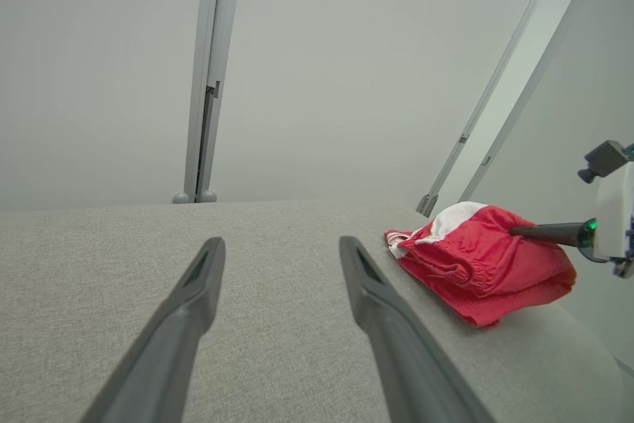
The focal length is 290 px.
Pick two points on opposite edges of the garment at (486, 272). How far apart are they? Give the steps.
Physical span ~ 15.3 cm
Endpoints: (459, 203), (504, 315)
Apparent span = sqrt((504 - 459)**2 + (315 - 203)**2) = 121 px
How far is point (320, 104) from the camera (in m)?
0.755
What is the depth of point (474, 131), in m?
1.123
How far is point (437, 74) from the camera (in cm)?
89.4
